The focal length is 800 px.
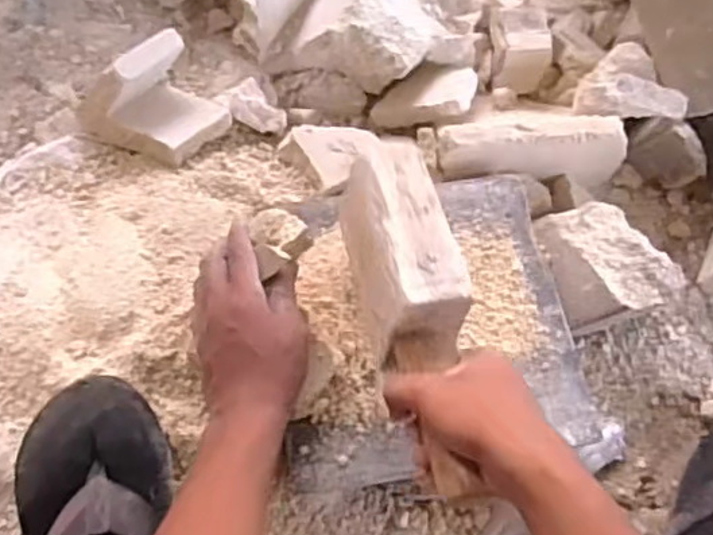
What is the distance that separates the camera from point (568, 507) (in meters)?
0.411

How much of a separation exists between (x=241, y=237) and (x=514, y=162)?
0.283 meters

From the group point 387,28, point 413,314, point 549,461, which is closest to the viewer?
point 549,461

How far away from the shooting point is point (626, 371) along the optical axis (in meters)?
0.728

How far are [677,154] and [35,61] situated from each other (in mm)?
632

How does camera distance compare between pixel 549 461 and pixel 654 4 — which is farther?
pixel 654 4

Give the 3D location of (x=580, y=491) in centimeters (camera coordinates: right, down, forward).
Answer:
(11.7, 11.7, 41.5)

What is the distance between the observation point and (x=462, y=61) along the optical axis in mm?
764

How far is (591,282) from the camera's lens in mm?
678

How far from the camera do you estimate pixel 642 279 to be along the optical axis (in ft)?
2.207

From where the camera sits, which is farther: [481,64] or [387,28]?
[481,64]

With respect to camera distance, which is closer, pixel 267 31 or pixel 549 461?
pixel 549 461

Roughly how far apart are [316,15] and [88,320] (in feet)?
1.200

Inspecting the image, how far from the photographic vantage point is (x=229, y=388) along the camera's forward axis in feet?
1.735

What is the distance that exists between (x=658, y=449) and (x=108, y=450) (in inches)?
18.32

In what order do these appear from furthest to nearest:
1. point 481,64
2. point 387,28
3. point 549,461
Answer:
point 481,64, point 387,28, point 549,461

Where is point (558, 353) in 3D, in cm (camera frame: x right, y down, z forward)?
(16.7, 7.1, 65.6)

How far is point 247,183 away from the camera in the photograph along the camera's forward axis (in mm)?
718

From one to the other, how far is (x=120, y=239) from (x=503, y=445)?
1.212ft

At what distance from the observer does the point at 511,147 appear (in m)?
0.721

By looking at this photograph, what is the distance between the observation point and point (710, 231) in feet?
2.585

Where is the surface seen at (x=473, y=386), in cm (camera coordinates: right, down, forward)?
(7.1, 7.1, 47.9)

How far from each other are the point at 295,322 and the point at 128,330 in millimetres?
144
